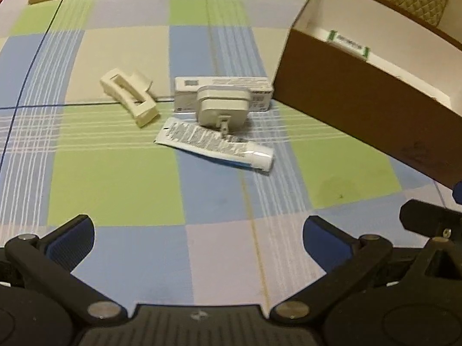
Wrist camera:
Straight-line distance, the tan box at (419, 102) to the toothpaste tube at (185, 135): twelve inches.
